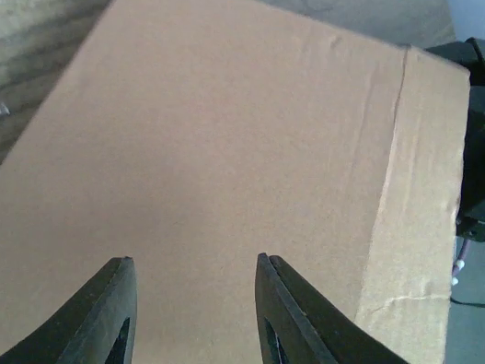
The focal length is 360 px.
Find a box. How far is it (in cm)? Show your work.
Position in the image: (245, 151)
Endpoints: (2, 164), (462, 164)
Span in pixels = 462 - 2 = 460 px
Real span: about 18.7 cm
Distance = focal length * real span / span in pixels = 360 * 18.7 / 460 = 14.6 cm
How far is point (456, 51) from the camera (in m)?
0.191
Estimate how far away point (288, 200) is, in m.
0.135
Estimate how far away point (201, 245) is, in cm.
12.6
